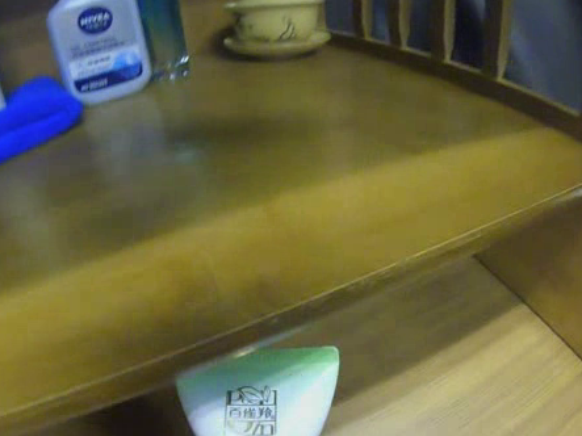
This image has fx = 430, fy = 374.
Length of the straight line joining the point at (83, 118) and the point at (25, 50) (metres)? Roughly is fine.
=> 0.14 metres
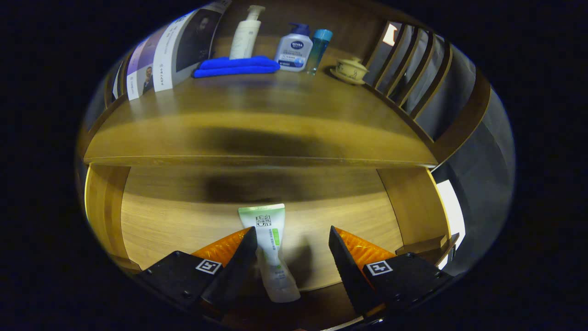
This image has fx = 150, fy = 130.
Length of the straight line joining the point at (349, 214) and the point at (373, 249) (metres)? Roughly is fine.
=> 0.12 metres
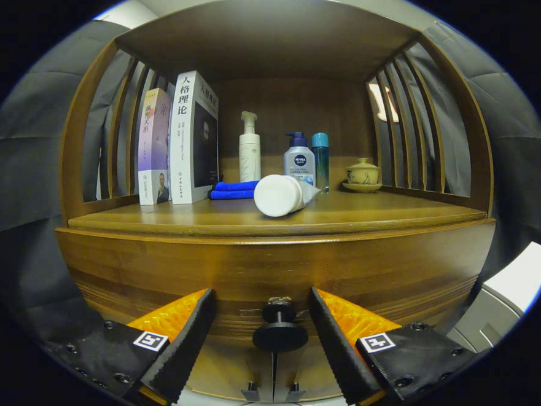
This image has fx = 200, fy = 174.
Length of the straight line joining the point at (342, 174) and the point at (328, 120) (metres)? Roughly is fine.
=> 0.16 metres
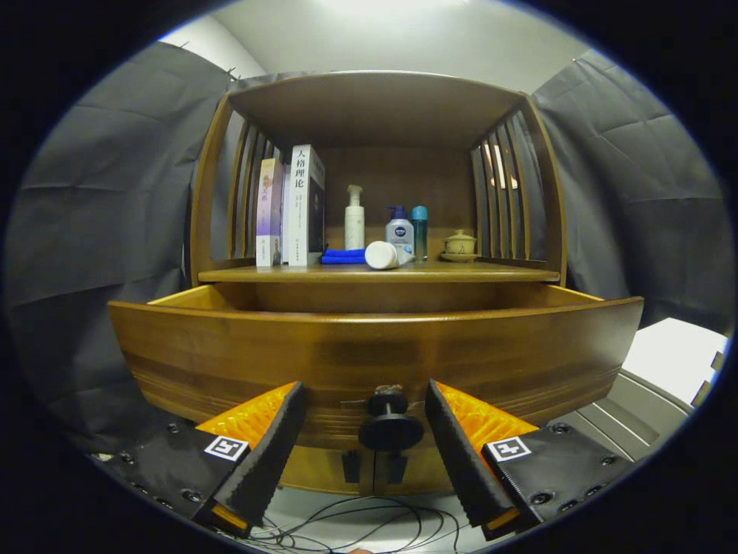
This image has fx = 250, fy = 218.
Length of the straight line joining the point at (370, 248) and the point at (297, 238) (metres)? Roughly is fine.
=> 0.18 metres
